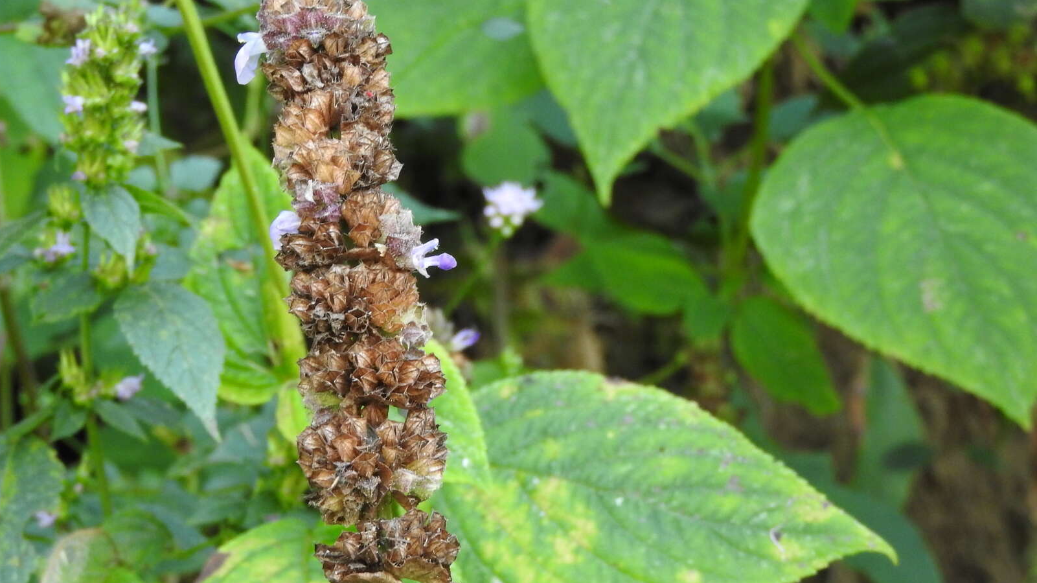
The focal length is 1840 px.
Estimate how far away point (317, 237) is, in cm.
25.4
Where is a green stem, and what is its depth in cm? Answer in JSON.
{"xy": [227, 120], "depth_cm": 31.2}
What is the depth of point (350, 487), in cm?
25.3
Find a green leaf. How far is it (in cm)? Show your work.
Pixel: (626, 506)
Edges: (443, 487), (885, 547)
Span in pixels = √((885 - 443)² + (547 - 487)²) = 446 px
Real span ≈ 8.2 cm
Depth = focal length × real span / span in pixels = 1840 × 8.2 / 446 = 33.8 cm
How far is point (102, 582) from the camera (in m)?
0.329
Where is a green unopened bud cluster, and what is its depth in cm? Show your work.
Pixel: (105, 95)
Edges: (96, 187), (114, 8)
Span in pixels = √((114 - 96)² + (187 - 8)²) = 180 px
Real span ≈ 3.1 cm
Depth = focal length × real span / span in pixels = 1840 × 3.1 / 180 = 31.7 cm
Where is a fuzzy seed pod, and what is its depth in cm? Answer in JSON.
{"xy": [354, 284], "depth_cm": 25.3}
